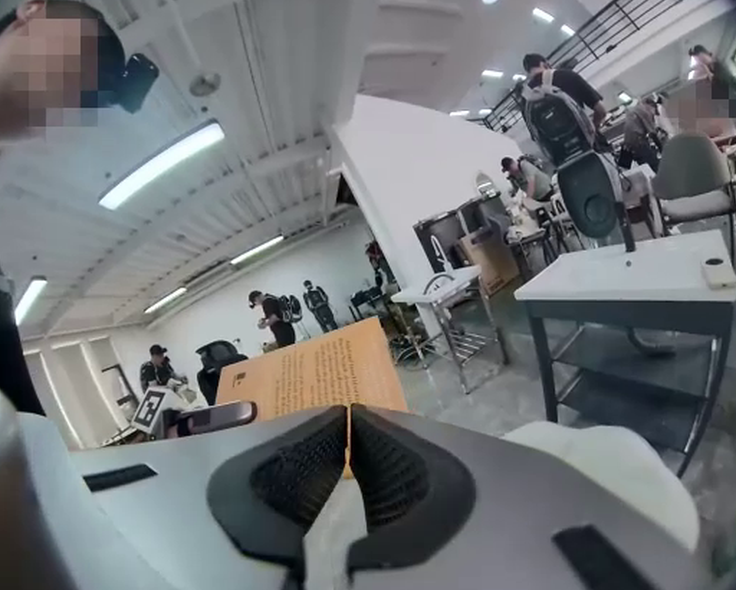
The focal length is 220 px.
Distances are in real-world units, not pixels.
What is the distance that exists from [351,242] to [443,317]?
369.7 centimetres

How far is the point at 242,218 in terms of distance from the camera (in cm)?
338.6

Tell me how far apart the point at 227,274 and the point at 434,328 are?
4.09m

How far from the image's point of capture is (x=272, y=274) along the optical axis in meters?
4.28

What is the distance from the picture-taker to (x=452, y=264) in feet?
8.34

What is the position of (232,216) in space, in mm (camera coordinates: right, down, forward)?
(-2293, -1345, 3151)

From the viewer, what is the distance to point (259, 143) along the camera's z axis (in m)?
2.03

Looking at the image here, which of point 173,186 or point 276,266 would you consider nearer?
point 173,186

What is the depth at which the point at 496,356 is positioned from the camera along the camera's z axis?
177.2cm

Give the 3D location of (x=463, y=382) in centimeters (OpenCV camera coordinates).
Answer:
(71.8, 64.4, 150.0)

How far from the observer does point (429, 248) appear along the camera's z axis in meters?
2.47

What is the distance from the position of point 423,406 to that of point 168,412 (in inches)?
70.73

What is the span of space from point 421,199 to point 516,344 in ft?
8.29

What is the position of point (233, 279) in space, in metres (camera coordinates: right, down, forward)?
(-2.823, -0.318, 4.057)

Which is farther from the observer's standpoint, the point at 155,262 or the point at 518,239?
the point at 155,262

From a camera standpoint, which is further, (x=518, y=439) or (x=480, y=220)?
(x=480, y=220)

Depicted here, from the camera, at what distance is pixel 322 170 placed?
10.587ft

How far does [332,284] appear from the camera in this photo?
4.65 metres

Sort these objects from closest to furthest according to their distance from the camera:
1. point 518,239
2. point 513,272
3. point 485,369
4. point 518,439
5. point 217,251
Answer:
1. point 518,439
2. point 485,369
3. point 518,239
4. point 513,272
5. point 217,251

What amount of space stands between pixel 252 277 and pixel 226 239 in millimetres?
941

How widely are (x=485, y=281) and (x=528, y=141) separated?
6209 millimetres

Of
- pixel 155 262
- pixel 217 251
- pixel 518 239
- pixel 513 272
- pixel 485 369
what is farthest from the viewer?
pixel 217 251

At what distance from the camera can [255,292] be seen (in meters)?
3.24
